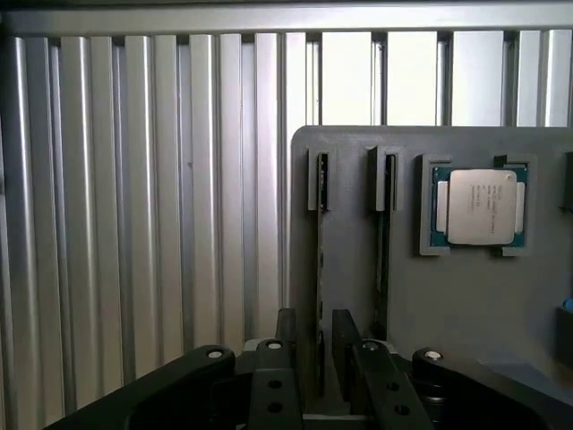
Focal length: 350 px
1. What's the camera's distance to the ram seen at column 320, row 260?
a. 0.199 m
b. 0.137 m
a. 0.199 m
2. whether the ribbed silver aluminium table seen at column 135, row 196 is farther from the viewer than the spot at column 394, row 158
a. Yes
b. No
a. Yes
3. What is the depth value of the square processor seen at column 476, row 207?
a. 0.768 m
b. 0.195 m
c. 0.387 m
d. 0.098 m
b. 0.195 m
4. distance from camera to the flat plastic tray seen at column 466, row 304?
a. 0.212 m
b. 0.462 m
a. 0.212 m
